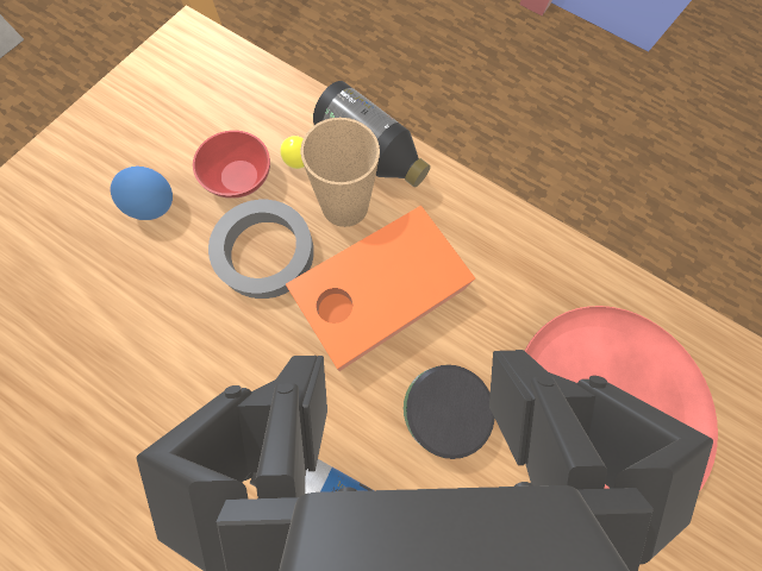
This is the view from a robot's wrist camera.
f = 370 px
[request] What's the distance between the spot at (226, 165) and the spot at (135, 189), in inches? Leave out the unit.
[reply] 4.1
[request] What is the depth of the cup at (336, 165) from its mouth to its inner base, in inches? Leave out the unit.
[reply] 4.0
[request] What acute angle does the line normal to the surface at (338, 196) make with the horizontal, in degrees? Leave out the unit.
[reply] 4
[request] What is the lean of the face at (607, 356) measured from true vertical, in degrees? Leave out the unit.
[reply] 90
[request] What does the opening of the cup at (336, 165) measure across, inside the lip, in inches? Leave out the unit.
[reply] 2.6
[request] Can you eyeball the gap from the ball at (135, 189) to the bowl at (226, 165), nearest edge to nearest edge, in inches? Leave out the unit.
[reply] 1.2
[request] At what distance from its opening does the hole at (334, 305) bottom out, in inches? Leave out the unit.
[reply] 0.9
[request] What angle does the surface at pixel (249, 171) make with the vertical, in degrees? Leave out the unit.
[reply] 89
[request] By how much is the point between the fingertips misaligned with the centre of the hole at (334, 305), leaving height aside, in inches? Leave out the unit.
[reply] 3.6
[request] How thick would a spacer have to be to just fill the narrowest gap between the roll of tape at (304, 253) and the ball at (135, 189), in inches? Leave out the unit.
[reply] 2.3
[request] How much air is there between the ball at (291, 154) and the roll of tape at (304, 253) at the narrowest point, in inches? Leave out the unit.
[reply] 2.0
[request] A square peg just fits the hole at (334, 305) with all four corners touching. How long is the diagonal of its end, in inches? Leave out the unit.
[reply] 1.4
